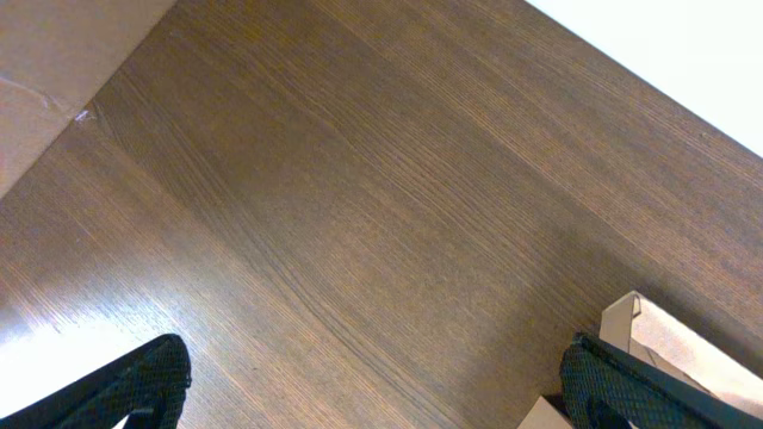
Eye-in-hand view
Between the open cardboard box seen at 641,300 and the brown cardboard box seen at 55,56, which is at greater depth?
The brown cardboard box sits farther back.

